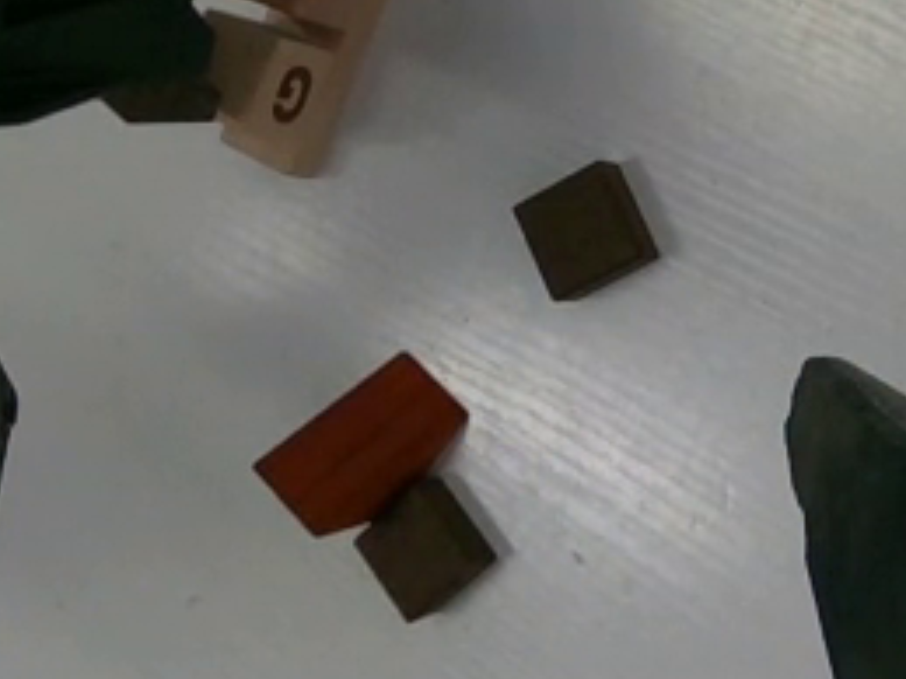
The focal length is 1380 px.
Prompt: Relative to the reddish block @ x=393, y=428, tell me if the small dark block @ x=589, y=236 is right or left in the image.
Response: Right.

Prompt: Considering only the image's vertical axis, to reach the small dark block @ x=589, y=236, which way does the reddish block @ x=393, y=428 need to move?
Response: Up.

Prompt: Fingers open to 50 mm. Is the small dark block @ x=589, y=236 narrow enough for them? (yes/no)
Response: Yes.

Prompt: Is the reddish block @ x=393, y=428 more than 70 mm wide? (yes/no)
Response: No.

